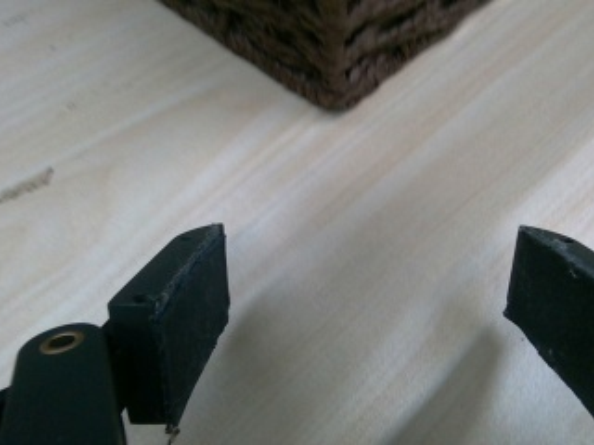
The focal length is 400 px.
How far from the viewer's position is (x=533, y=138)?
0.13 metres

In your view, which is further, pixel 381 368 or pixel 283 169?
pixel 283 169

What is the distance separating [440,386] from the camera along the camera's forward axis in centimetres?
10.0

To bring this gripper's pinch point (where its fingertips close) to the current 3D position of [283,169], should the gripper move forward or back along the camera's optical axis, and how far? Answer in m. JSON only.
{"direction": "forward", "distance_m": 0.024}

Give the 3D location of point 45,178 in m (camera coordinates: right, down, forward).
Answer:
(-0.083, -0.014, 0.140)

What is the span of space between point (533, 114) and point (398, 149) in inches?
2.08

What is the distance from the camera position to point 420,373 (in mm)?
102

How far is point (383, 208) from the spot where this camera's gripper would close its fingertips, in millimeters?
19

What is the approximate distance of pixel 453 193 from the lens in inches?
4.94

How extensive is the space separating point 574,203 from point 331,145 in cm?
8.1

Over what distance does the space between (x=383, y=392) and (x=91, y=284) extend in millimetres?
88

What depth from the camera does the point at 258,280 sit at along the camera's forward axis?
0.12 m

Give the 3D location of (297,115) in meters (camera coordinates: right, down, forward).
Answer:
(0.001, -0.038, 0.145)

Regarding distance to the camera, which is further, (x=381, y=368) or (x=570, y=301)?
(x=381, y=368)

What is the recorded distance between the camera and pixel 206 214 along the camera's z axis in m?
0.13

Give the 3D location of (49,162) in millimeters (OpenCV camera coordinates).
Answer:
(-83, -20, 143)

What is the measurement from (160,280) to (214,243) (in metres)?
0.02

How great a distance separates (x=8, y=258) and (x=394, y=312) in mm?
116

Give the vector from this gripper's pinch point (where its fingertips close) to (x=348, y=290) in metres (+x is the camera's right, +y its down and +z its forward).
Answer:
(-0.006, 0.013, 0.003)

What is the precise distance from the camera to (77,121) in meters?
0.15

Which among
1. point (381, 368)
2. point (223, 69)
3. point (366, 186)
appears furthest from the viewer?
point (223, 69)

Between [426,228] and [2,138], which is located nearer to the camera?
[426,228]

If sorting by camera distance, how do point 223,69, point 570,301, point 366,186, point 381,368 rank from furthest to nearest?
1. point 223,69
2. point 366,186
3. point 381,368
4. point 570,301

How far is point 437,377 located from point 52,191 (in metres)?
0.13

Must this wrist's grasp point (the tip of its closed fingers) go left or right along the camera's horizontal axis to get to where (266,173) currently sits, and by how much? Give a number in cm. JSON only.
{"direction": "left", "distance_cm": 3.1}

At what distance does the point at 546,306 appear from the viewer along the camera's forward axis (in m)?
0.08

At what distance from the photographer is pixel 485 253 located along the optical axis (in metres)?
0.12
